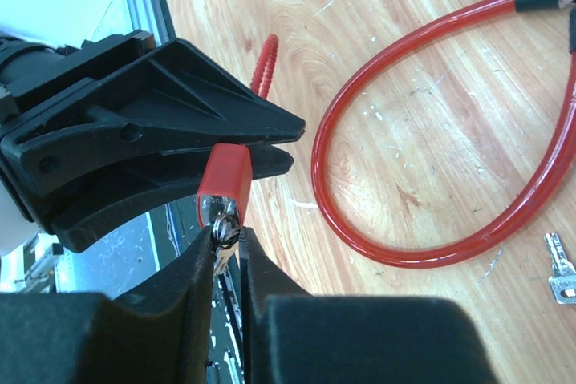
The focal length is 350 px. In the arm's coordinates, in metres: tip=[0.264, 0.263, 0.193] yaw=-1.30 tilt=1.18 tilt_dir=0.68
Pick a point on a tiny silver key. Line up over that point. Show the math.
Tiny silver key: at (568, 280)
Going straight down, the gripper lands at: (391, 238)
Offset right in the picture ≈ 0.103 m
Offset up in the picture ≈ -0.025 m
Picture right, in the arm's axes = (cos(yaw), sin(yaw)) = (cos(-1.30), sin(-1.30)) = (0.267, -0.964)
Picture up, in the arm's axes = (-sin(yaw), cos(yaw)) = (0.964, 0.267)
Move = offset right × picture right + offset up × picture up = 0.103 × (0.267, -0.964) + (-0.025) × (0.964, 0.267) = (0.003, -0.106) m
Target = tip + move = (0.264, 0.263) + (0.003, -0.106) = (0.267, 0.157) m
Length of the move = √(0.003² + (-0.106)²) = 0.106 m
Lined up already (within 0.02 m)? 0.106 ≥ 0.02, so no
